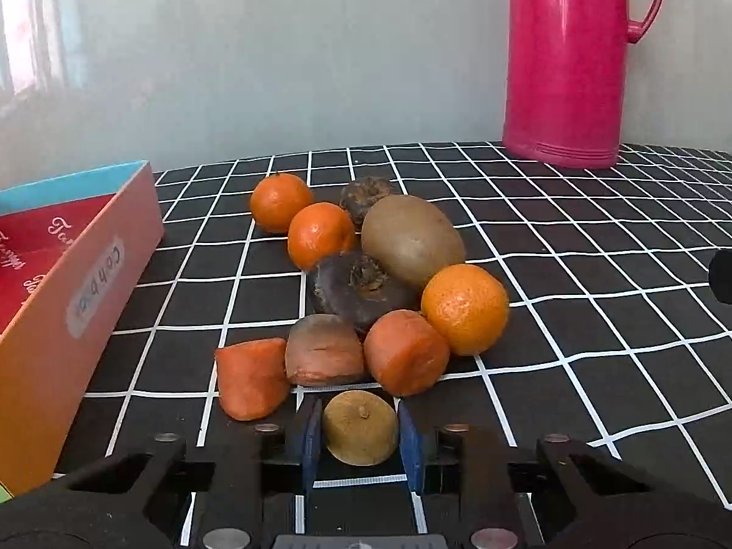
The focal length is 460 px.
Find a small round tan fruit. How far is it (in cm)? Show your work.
Location: (360, 427)
Edge pixels: (360, 390), (360, 466)
Span in the image = 466 - 390 = 76 px
Real span ~ 2.6 cm
Distance from the camera = focal length * real span / span in the image = 460 * 2.6 / 76 = 15.7 cm
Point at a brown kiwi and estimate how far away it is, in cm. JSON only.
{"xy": [412, 239], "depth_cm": 21.7}
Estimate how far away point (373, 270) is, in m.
0.214
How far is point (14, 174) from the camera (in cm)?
45.6
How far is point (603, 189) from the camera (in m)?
0.373
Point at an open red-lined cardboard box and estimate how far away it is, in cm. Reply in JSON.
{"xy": [4, 305], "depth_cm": 24.2}
